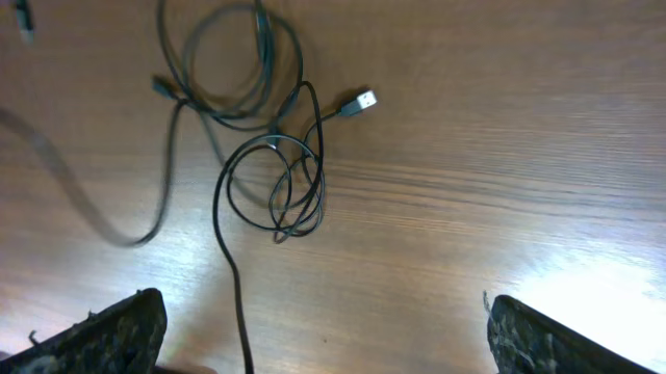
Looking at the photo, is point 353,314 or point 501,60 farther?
point 353,314

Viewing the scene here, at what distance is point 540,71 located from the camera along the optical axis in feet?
0.825

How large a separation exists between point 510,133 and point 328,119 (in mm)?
154

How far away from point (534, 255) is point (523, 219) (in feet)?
0.114

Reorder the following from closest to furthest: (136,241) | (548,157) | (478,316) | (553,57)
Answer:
(553,57)
(548,157)
(478,316)
(136,241)

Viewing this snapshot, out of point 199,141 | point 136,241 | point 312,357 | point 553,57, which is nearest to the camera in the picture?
point 553,57

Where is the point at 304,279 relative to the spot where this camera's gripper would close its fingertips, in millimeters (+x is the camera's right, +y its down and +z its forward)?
(-29, 70, 283)

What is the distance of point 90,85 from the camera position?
1.260ft

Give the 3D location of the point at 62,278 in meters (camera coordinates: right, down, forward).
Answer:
(-0.414, 0.144, 0.517)

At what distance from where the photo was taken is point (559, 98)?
253 millimetres

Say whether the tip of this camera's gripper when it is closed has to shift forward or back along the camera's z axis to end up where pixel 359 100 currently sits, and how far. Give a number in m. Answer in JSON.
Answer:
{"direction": "forward", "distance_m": 0.198}

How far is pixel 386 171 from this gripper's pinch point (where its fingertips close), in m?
0.228

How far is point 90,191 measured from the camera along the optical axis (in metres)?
0.438

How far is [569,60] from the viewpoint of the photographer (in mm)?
244

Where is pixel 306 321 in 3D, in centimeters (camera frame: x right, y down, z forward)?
(-2.8, 15.9, 39.6)

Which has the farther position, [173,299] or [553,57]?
[173,299]

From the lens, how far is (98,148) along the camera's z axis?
0.410m

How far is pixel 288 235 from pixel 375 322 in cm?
13.4

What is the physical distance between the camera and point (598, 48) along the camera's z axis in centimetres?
23.7

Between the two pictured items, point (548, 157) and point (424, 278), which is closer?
point (548, 157)

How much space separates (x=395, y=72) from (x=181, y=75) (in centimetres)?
21.7

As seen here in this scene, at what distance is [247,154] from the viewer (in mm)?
349

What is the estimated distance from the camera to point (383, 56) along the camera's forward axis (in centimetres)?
28.1

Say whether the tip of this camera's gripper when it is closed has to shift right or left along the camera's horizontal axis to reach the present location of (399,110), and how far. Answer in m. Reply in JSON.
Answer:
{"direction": "right", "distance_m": 0.060}

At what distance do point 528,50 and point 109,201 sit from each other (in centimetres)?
48.5

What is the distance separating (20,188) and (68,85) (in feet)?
0.661

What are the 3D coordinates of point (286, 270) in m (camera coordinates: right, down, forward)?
(-0.049, 0.096, 0.381)
